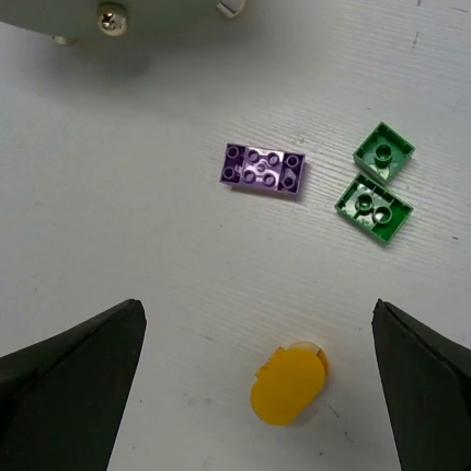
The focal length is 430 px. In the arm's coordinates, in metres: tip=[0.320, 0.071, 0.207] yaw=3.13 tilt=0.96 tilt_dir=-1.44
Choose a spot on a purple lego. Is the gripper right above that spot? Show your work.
Purple lego: pixel (252, 168)
Going straight down, the gripper lands at: (317, 298)
Error right in the picture: about -0.048 m
Error up in the picture: about 0.101 m
Picture right, in the arm's axes = (cos(yaw), sin(yaw)) = (cos(3.13), sin(3.13)) = (-1.000, 0.012)
Picture up, in the arm's axes = (-sin(yaw), cos(yaw)) = (-0.012, -1.000)
Move = error right * picture right + error up * picture up = -0.048 * (-1.000, 0.012) + 0.101 * (-0.012, -1.000) = (0.047, -0.102) m
New position = tip + move = (0.320, 0.071) + (0.047, -0.102) = (0.367, -0.031) m
Length of the move = sqrt(0.047^2 + (-0.102)^2) = 0.112 m
Lined up (within 0.02 m)? 0.112 >= 0.02, so no
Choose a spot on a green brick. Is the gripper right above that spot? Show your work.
Green brick: pixel (367, 204)
Going straight down, the gripper lands at: (317, 298)
Error right in the picture: about 0.039 m
Error up in the picture: about 0.070 m
Picture right, in the arm's axes = (cos(yaw), sin(yaw)) = (cos(3.13), sin(3.13)) = (-1.000, 0.012)
Picture up, in the arm's axes = (-sin(yaw), cos(yaw)) = (-0.012, -1.000)
Move = error right * picture right + error up * picture up = 0.039 * (-1.000, 0.012) + 0.070 * (-0.012, -1.000) = (-0.040, -0.070) m
New position = tip + move = (0.320, 0.071) + (-0.040, -0.070) = (0.280, 0.001) m
Length of the move = sqrt((-0.040)^2 + (-0.070)^2) = 0.081 m
Lined up (within 0.02 m)? 0.081 >= 0.02, so no
